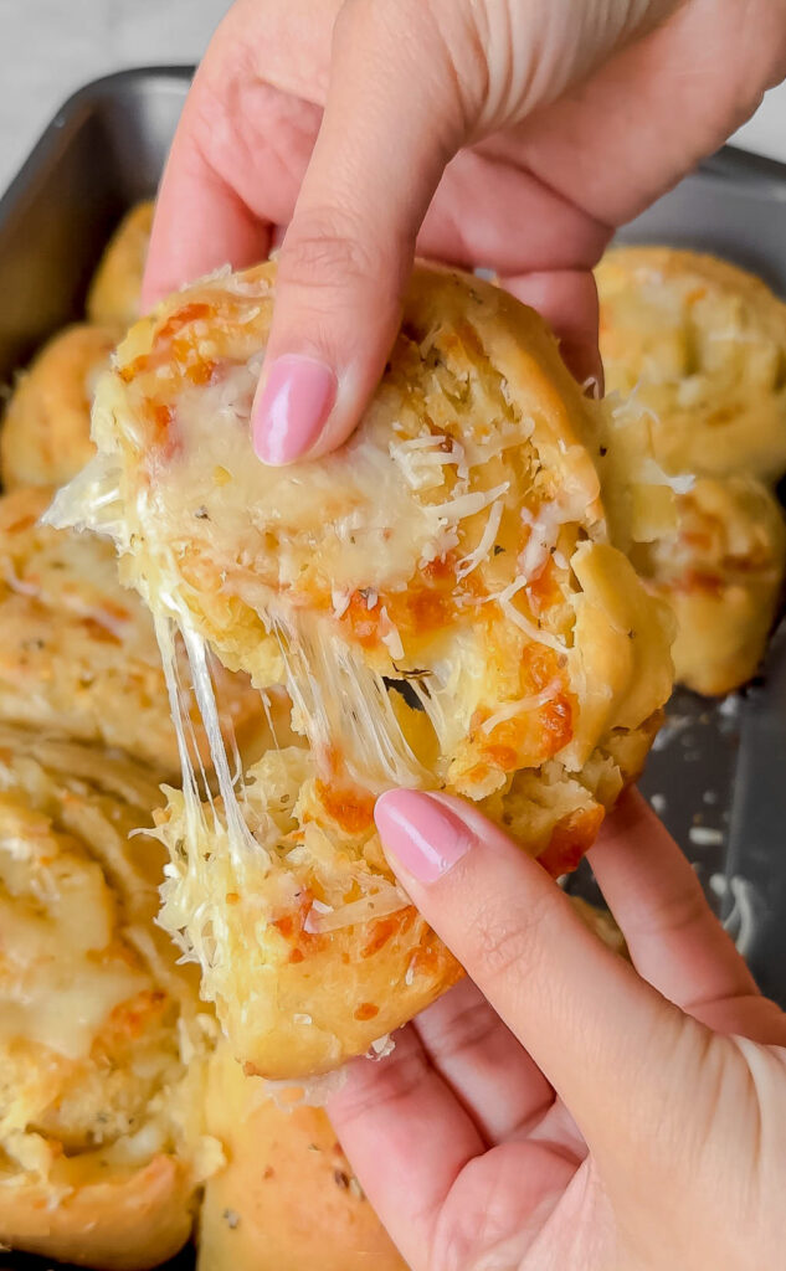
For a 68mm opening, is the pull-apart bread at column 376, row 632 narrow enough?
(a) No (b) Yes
a
